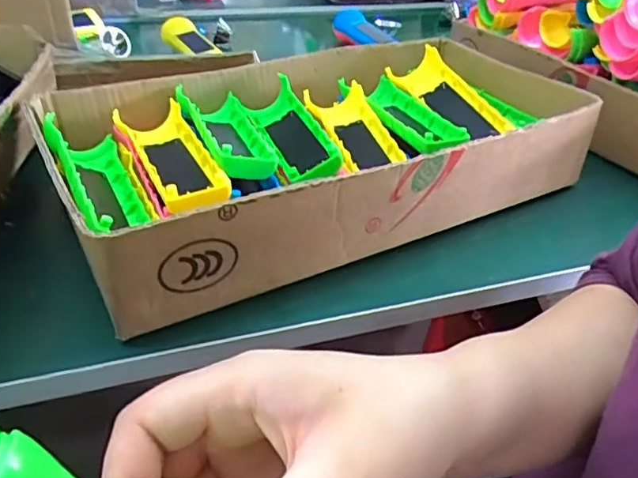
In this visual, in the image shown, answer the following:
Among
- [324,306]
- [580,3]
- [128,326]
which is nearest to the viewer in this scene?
[128,326]

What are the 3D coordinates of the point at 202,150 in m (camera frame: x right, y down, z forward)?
(-0.082, -0.062, 0.391)

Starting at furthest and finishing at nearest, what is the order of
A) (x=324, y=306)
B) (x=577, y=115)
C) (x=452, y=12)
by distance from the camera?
1. (x=452, y=12)
2. (x=577, y=115)
3. (x=324, y=306)

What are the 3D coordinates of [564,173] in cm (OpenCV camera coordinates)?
(21.5, -5.7, 48.1)

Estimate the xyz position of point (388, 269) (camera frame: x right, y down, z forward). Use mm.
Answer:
(50, 22, 395)

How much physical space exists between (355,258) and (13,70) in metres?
0.436

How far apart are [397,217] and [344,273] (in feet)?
0.178

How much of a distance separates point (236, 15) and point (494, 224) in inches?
31.47

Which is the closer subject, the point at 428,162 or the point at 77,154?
the point at 428,162

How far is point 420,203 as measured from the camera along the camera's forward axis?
0.394 meters

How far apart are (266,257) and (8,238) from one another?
219mm

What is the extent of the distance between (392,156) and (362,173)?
10.2 centimetres

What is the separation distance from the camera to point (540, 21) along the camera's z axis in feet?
2.051

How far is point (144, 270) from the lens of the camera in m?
0.305

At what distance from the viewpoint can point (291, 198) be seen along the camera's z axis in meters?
0.328

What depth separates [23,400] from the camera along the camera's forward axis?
1.020ft

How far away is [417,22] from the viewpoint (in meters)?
1.158

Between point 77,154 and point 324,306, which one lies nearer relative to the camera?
point 324,306

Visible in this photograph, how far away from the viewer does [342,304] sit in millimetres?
360

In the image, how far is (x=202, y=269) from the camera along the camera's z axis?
0.324 meters

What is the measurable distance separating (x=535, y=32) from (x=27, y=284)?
58.9cm

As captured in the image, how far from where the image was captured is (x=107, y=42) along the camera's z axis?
2.690 feet

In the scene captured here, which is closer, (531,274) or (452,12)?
(531,274)
